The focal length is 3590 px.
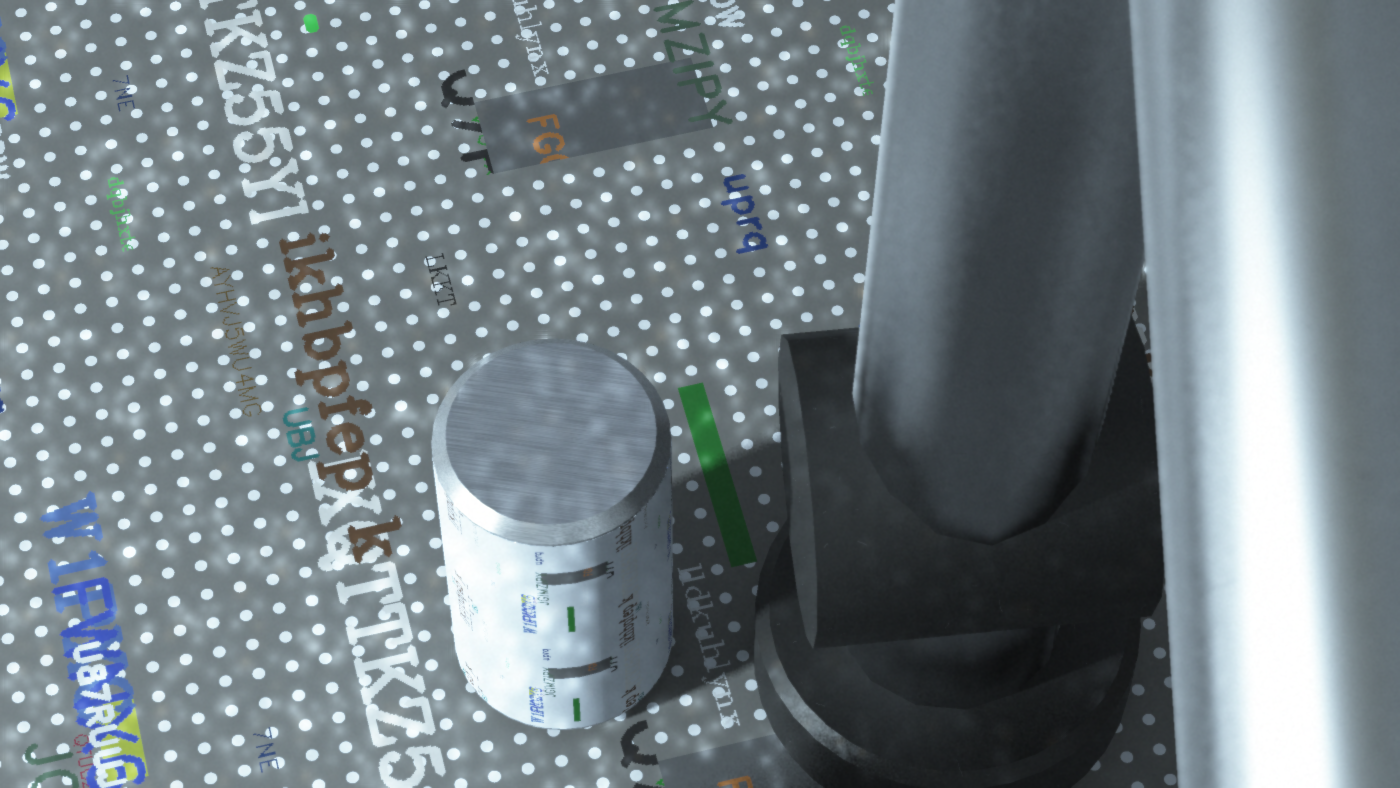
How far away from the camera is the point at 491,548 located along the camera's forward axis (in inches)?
38.59

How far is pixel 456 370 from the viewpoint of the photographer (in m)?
1.14

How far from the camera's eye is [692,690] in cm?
107.9

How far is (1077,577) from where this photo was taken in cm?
95.8

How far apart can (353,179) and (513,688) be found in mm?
209

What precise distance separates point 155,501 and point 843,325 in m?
0.22

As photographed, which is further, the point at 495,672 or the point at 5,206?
the point at 5,206

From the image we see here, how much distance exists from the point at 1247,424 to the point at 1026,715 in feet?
1.99

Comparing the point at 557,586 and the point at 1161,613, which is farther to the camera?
the point at 1161,613

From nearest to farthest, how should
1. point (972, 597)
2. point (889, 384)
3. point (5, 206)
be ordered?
point (889, 384) < point (972, 597) < point (5, 206)

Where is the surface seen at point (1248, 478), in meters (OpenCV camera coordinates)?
(0.067, 0.010, 0.436)

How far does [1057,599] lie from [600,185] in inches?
10.88

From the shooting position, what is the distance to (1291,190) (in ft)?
1.42

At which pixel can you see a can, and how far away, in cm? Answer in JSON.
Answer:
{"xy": [557, 531], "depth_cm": 96.9}

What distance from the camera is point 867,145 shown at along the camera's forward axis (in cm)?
118.3

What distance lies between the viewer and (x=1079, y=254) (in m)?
0.81

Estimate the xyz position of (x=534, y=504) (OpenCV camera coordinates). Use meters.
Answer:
(-0.045, 0.030, 0.972)

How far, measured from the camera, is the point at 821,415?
0.95 meters
